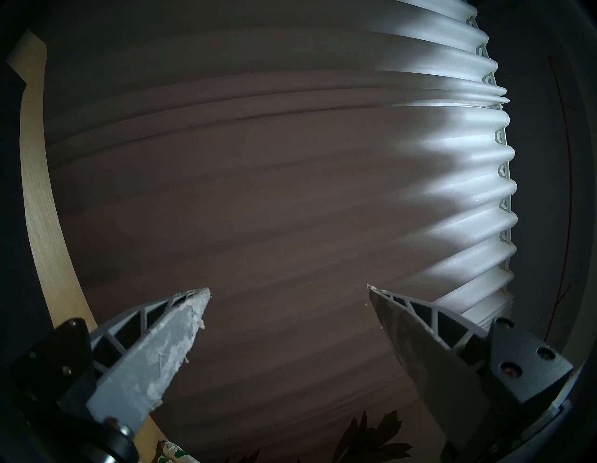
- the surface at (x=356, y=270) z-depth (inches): 41
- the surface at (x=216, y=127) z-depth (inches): 31
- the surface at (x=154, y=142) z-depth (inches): 29
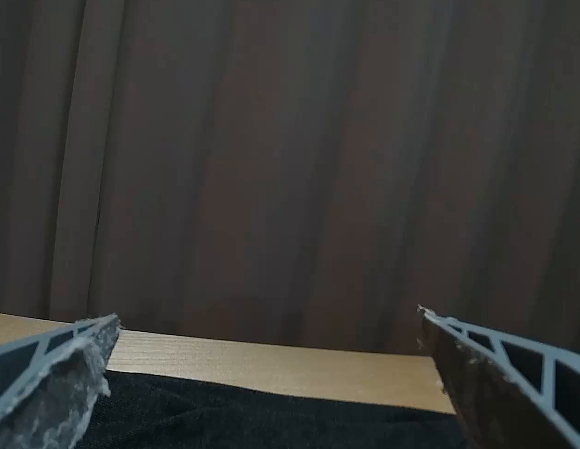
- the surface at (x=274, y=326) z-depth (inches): 40
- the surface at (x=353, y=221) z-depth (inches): 39
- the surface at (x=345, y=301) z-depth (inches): 41
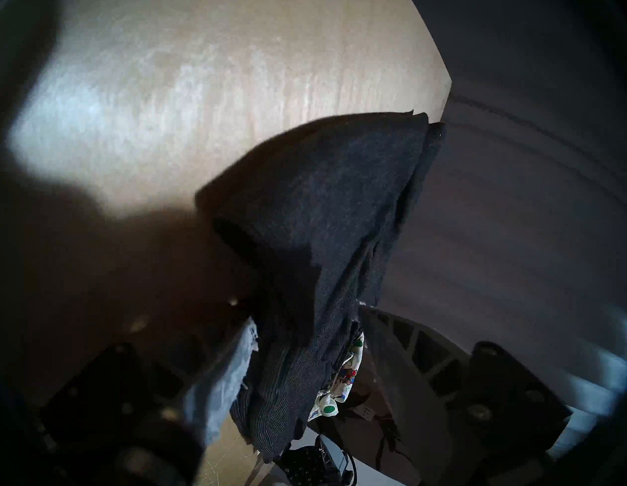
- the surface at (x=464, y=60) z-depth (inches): 28
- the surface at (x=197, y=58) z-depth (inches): 2
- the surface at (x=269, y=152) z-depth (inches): 3
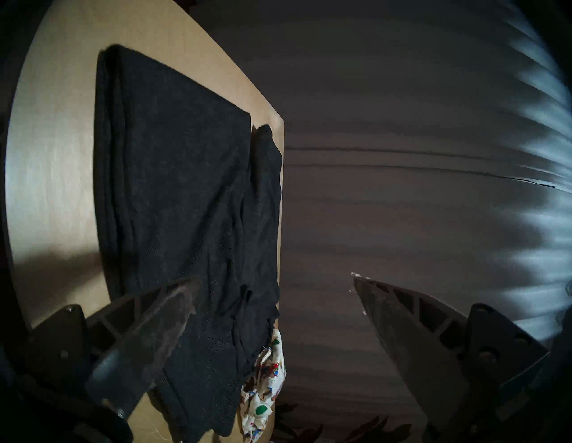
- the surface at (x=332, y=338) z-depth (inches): 48
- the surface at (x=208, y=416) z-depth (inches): 10
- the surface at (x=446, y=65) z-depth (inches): 34
